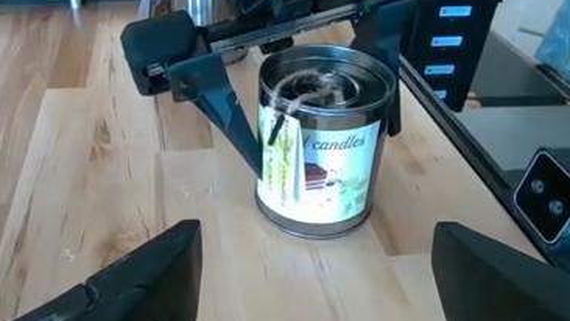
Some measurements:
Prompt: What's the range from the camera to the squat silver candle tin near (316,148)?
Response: 10.6 inches

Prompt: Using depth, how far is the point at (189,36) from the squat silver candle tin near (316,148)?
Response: 3.6 inches

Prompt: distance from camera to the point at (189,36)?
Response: 10.8 inches

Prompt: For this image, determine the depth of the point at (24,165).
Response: 13.5 inches

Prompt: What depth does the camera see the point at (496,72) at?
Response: 96.1 inches

